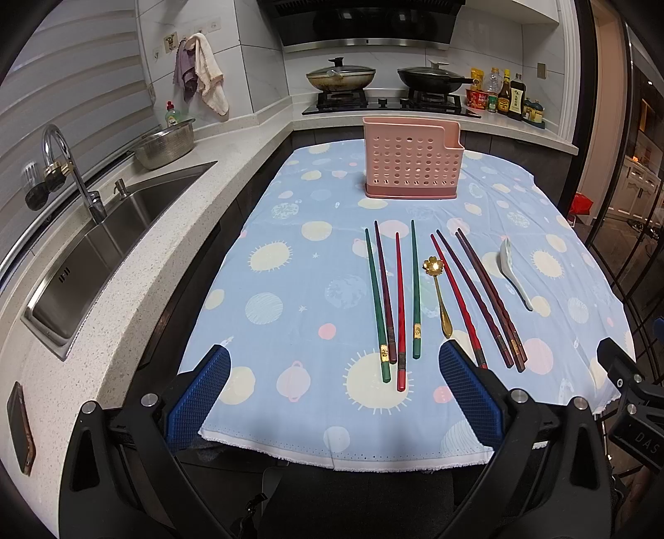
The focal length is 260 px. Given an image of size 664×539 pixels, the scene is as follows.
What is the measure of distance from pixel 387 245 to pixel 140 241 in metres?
0.41

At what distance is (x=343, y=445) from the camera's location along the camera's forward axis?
184mm

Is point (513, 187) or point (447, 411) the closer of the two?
point (447, 411)

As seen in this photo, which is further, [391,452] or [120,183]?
[120,183]

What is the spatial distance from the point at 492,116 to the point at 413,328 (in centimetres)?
123.3

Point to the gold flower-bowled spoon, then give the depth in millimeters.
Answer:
(439, 290), 299 millimeters

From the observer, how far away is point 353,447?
182 millimetres

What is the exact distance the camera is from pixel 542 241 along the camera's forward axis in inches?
13.60

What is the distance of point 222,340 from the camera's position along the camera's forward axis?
0.904 feet

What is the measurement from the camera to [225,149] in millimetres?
660

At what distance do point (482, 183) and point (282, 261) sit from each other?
0.48m

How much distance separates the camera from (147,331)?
9.79 inches

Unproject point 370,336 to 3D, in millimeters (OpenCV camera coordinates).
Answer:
(41, 72, 265)

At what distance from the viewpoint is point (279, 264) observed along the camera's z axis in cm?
35.9

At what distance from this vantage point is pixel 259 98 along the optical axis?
33.20 inches

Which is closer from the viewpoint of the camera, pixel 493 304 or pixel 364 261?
pixel 493 304

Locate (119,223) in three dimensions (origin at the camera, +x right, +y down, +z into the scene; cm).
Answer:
(-64.6, -13.8, 56.4)

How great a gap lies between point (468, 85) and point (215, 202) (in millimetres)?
1506
